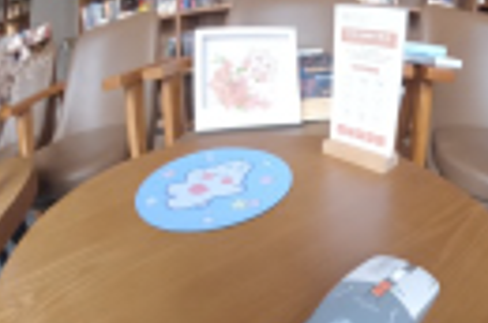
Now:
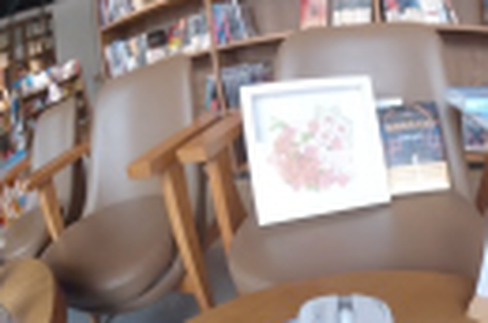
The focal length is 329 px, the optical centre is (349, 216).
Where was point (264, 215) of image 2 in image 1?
[200, 124]
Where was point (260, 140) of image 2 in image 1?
[204, 70]
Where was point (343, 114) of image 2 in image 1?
[271, 55]
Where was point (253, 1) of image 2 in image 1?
out of view
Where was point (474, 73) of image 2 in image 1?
hidden
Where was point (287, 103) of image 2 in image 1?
[228, 44]
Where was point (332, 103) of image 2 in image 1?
[263, 46]
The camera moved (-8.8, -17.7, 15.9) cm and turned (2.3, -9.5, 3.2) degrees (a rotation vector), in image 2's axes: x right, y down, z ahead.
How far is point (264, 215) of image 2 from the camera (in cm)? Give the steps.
Match in image 1: (200, 124)
Lens distortion: too large to triangulate
Depth ≈ 65.2 cm
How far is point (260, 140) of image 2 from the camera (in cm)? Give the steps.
Match in image 1: (204, 70)
Lens distortion: too large to triangulate
Depth ≈ 65.4 cm
